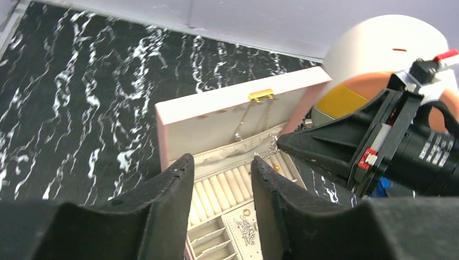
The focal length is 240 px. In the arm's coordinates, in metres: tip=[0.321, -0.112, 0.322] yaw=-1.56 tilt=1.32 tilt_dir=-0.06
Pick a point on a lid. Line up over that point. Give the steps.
Lid: at (214, 106)
Spot straight below the gripper: (175, 212)
Offset right in the picture ≈ 0.011 m
Offset up in the picture ≈ 0.080 m
Picture right, in the arm's axes = (cos(yaw), sin(yaw)) = (cos(-1.56), sin(-1.56)) = (0.011, -1.000)
Picture up, in the arm's axes = (-sin(yaw), cos(yaw)) = (1.000, 0.011)
Move = offset right * picture right + offset up * picture up = 0.011 * (0.011, -1.000) + 0.080 * (1.000, 0.011) = (0.080, -0.010) m
New position = tip + move = (0.321, -0.112) + (0.080, -0.010) = (0.401, -0.122) m
Distance to move = sqrt(0.080^2 + (-0.010)^2) = 0.081 m
Lined up already (within 0.02 m)? 0.081 >= 0.02, so no
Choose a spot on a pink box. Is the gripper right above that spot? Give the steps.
Pink box: at (204, 134)
Spot straight below the gripper: (175, 212)
Offset right in the picture ≈ 0.016 m
Offset up in the picture ≈ 0.082 m
Picture right, in the arm's axes = (cos(yaw), sin(yaw)) = (cos(-1.56), sin(-1.56)) = (0.011, -1.000)
Picture up, in the arm's axes = (-sin(yaw), cos(yaw)) = (1.000, 0.011)
Move = offset right * picture right + offset up * picture up = 0.016 * (0.011, -1.000) + 0.082 * (1.000, 0.011) = (0.082, -0.015) m
New position = tip + move = (0.321, -0.112) + (0.082, -0.015) = (0.403, -0.127) m
Distance to move = sqrt(0.082^2 + (-0.015)^2) = 0.083 m
Lined up (within 0.02 m)? 0.083 >= 0.02, so no
